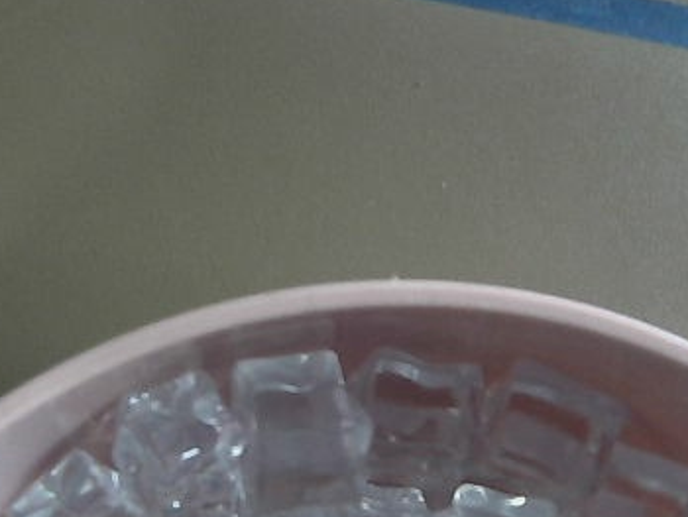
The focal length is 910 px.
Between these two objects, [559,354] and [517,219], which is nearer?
[559,354]

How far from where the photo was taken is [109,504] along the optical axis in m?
0.168

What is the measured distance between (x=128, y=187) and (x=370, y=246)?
6.1 cm

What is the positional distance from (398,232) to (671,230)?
6.9cm

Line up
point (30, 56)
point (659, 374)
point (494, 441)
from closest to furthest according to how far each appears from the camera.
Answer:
point (659, 374) < point (494, 441) < point (30, 56)

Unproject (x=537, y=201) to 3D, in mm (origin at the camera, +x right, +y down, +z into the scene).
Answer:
(48, -14, 226)

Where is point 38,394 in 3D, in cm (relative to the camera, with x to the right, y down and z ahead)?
(-4.2, 1.9, 12.3)

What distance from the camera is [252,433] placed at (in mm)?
168

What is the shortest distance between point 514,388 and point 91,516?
0.083 meters

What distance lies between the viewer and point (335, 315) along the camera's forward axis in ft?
0.430

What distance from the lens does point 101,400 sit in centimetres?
15.3

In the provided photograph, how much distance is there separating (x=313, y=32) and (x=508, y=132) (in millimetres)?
53

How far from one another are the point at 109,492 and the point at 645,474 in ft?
0.338

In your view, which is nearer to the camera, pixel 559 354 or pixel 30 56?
pixel 559 354

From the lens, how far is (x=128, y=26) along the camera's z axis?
0.727 feet

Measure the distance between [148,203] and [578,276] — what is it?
10.8 centimetres

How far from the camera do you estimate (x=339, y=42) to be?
0.223 m

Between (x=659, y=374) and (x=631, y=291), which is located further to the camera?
(x=631, y=291)

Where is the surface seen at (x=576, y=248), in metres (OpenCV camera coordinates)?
(0.058, -0.002, 0.227)

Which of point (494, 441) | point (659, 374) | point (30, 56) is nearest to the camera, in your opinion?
point (659, 374)

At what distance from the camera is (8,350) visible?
8.74 inches

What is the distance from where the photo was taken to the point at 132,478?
0.546ft

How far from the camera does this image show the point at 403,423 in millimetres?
174
